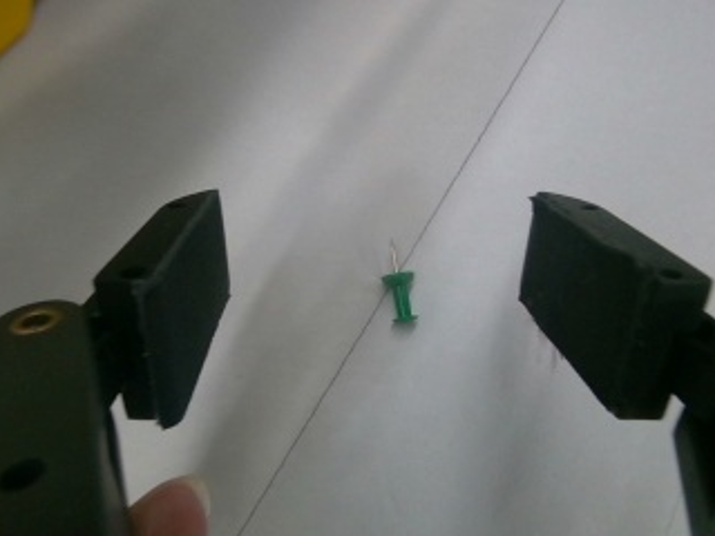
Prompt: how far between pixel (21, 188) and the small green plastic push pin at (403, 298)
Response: 11.1 centimeters.

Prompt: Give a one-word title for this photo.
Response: Gripper

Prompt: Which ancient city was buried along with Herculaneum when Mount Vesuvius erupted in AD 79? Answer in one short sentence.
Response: Pompeii was buried in that eruption.

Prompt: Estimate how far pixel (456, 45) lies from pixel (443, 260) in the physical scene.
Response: 7.5 centimeters.

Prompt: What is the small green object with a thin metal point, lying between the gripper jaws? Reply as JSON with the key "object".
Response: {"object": "push pin"}

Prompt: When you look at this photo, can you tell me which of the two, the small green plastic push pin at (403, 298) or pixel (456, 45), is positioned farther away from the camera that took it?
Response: Pixel (456, 45).

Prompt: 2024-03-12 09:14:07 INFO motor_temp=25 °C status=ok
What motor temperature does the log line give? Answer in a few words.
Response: 25 °C

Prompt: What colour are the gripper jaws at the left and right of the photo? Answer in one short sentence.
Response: The gripper jaws are black.

